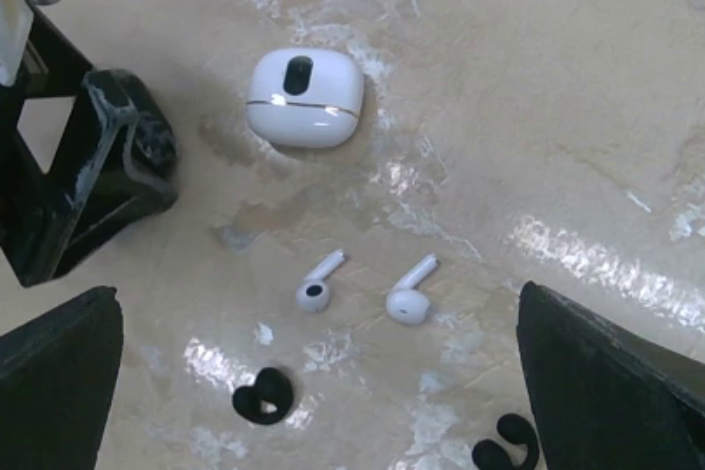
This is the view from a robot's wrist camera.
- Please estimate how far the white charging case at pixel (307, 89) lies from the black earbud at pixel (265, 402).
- approx. 14 centimeters
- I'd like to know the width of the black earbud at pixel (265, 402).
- approx. 3 centimeters
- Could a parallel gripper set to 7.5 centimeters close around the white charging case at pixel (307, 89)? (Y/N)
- Y
